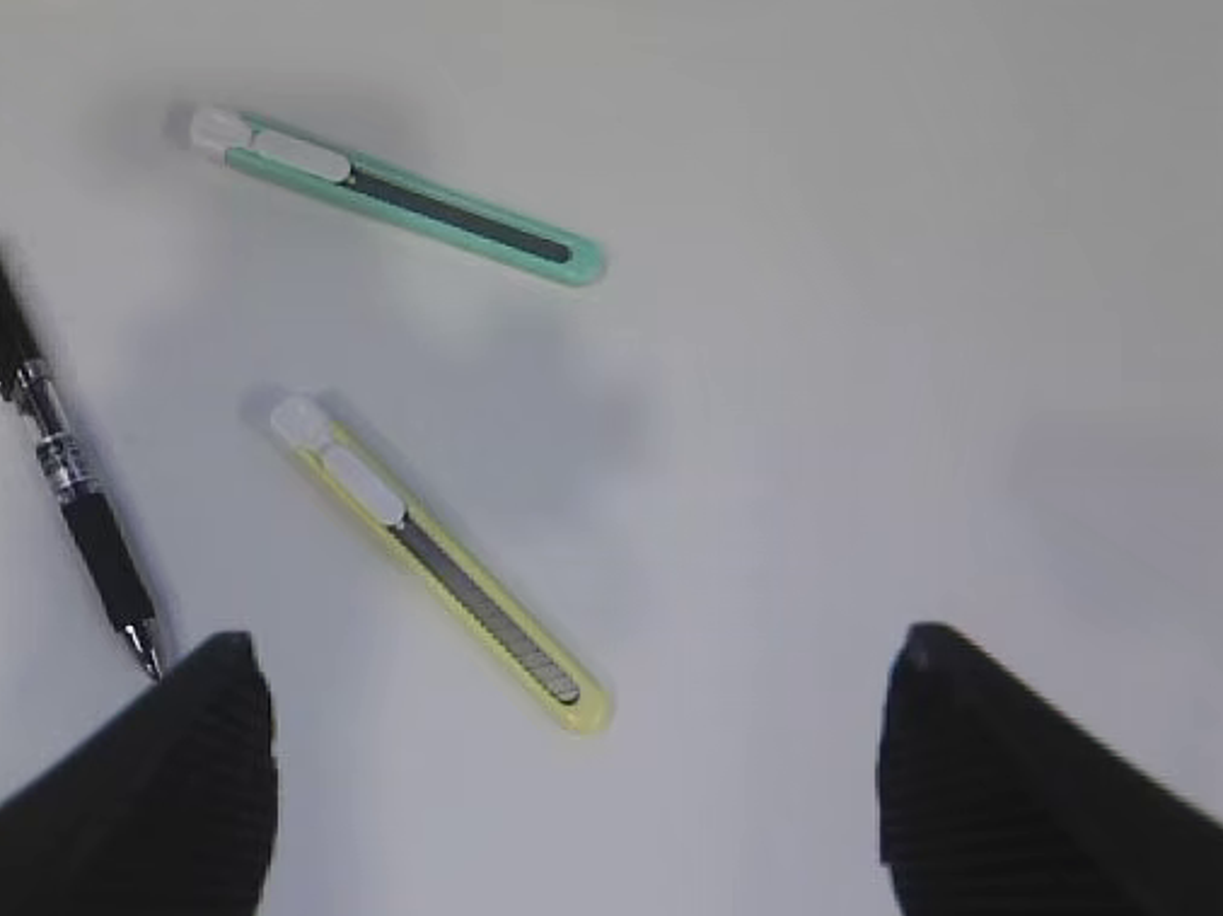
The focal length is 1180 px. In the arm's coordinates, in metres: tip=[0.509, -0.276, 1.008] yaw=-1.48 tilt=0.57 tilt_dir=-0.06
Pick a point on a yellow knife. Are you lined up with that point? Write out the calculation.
Yellow knife: pixel (433, 561)
Going straight down, the gripper lands at: (482, 608)
Error right in the image ≈ -0.014 m
Error up in the image ≈ 0.012 m
Image right, in the arm's axes = (cos(yaw), sin(yaw)) = (cos(-1.48), sin(-1.48)) = (0.091, -0.996)
Image up, in the arm's axes = (-sin(yaw), cos(yaw)) = (0.996, 0.091)
Move = error right · image right + error up · image up = -0.014 · (0.091, -0.996) + 0.012 · (0.996, 0.091) = (0.011, 0.015) m
Target = tip + move = (0.509, -0.276) + (0.011, 0.015) = (0.520, -0.261) m
Length of the move = √(0.011² + 0.015²) = 0.019 m
Lined up (within 0.02 m)? 0.019 < 0.02, so yes
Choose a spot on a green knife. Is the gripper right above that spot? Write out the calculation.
Green knife: pixel (400, 201)
Going straight down, the gripper lands at: (482, 608)
Error right in the image ≈ -0.025 m
Error up in the image ≈ 0.121 m
Image right, in the arm's axes = (cos(yaw), sin(yaw)) = (cos(-1.48), sin(-1.48)) = (0.091, -0.996)
Image up, in the arm's axes = (-sin(yaw), cos(yaw)) = (0.996, 0.091)
Move = error right · image right + error up · image up = -0.025 · (0.091, -0.996) + 0.121 · (0.996, 0.091) = (0.118, 0.036) m
Target = tip + move = (0.509, -0.276) + (0.118, 0.036) = (0.627, -0.240) m
Length of the move = √(0.118² + 0.036²) = 0.123 m
Lined up (within 0.02 m)? 0.123 ≥ 0.02, so no
